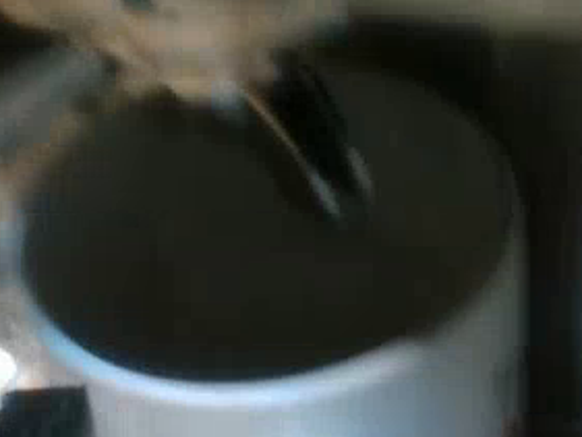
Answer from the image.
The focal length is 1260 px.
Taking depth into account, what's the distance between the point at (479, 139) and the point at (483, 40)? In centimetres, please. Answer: approx. 1.9 centimetres
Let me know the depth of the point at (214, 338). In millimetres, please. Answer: approx. 175 millimetres
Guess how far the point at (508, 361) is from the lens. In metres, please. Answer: approx. 0.190 metres
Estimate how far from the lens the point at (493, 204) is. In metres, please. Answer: approx. 0.187 metres
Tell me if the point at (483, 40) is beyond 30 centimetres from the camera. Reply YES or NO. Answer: NO
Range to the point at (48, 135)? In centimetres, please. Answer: approx. 15.6 centimetres
